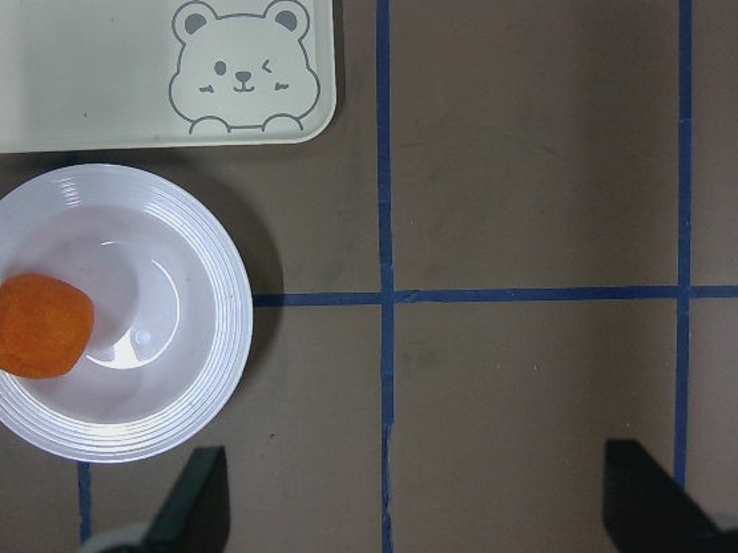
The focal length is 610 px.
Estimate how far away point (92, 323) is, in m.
0.456
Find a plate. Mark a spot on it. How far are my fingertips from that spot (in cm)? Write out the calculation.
Where the fingertips would meet: pixel (412, 460), depth ≈ 16.0 cm
Plate: pixel (113, 230), depth ≈ 46.9 cm
Forward = object depth - fingertip depth = 46.9 - 16.0 = 30.9 cm
Right of the fingertips ≈ -20.7 cm
Down from the fingertips ≈ -5.9 cm
Distance = sqrt(forward^2 + right^2 + down^2) = sqrt(30.9^2 + (-20.7)^2 + (-5.9)^2) = 37.7 cm
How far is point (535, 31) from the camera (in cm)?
47.7
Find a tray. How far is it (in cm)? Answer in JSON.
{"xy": [125, 31], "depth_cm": 46.8}
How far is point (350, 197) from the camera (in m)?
0.483
